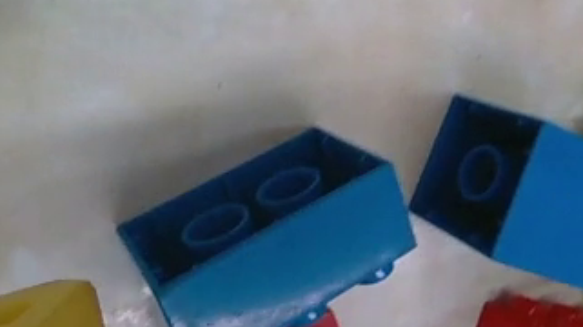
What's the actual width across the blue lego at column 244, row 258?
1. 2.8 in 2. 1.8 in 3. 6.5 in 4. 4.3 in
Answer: 2. 1.8 in
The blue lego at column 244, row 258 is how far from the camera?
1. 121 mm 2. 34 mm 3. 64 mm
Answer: 1. 121 mm
